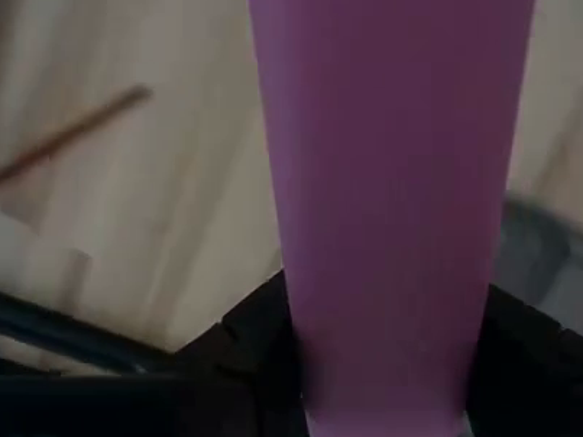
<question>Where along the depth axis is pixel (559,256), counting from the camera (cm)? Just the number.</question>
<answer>33.6</answer>
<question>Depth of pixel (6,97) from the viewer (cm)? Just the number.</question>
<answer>33.5</answer>
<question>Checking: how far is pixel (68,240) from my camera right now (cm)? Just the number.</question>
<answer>36.1</answer>
